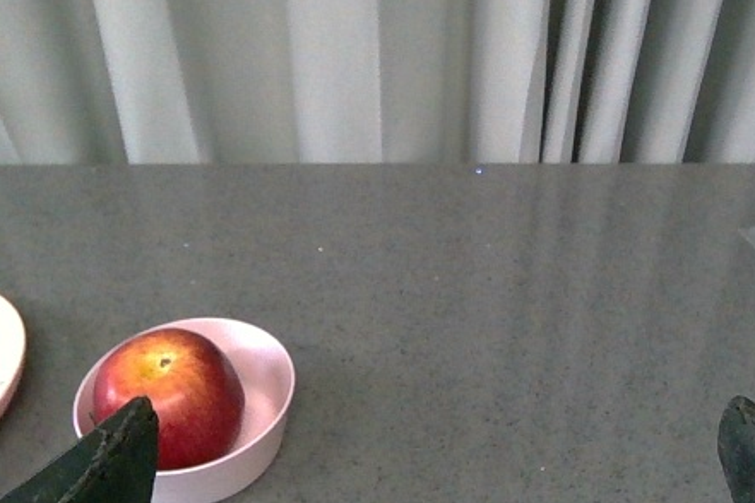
The axial distance from the jaws to the apple is 0.203 m.
Taken left-right from the claw, the apple is located 0.117 m to the left.
